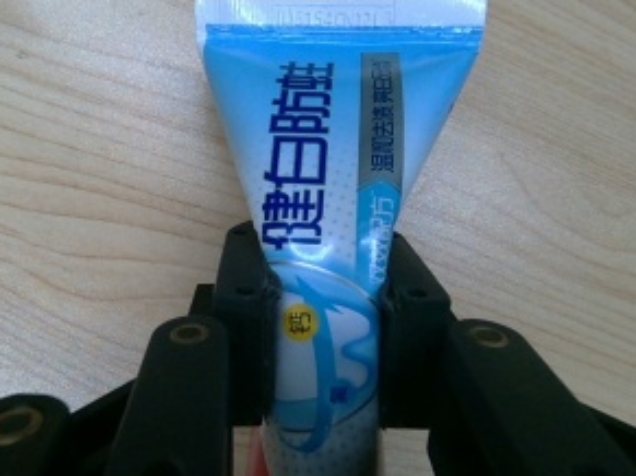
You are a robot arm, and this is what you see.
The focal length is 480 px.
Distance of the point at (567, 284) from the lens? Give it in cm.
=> 13.3 cm.
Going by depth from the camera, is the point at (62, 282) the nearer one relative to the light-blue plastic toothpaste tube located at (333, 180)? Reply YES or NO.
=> NO.
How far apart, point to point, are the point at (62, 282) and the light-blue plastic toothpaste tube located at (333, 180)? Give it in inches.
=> 2.8 in.
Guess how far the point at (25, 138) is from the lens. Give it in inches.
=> 4.3 in.
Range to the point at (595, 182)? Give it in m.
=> 0.137 m.
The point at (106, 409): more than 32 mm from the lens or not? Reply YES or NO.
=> YES.
